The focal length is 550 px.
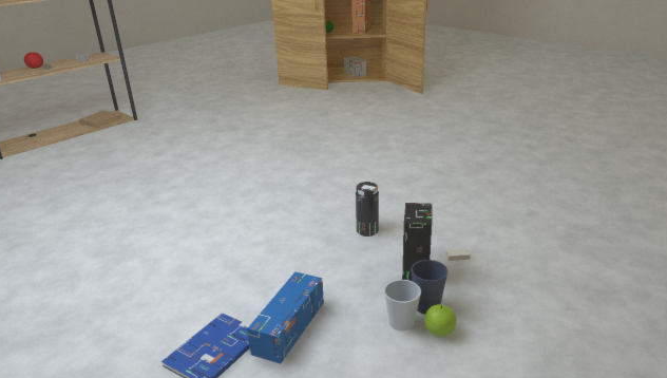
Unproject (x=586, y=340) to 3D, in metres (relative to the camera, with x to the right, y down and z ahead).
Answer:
(0.531, 0.319, 1.133)

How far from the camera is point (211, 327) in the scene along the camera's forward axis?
1203 millimetres

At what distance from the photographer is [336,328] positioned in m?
1.201

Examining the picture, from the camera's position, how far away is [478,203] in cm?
167.6

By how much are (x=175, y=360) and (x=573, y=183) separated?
52.33 inches

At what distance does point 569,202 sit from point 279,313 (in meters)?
1.003

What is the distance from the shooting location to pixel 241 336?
1.175 meters

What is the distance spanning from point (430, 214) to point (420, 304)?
0.208 m

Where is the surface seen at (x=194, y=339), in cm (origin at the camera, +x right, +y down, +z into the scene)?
(-29.3, 31.9, 117.2)

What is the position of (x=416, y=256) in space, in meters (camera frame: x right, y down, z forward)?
(0.195, 0.158, 1.285)

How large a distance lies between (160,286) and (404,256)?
601 mm

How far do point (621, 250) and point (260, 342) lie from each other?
38.01 inches

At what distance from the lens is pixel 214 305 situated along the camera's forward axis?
129.1 centimetres

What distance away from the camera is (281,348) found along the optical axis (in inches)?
43.50

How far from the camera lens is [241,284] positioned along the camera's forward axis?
4.459 feet

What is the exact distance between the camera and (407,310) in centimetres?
115.1

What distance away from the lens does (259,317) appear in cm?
113.6

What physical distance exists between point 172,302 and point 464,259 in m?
0.731
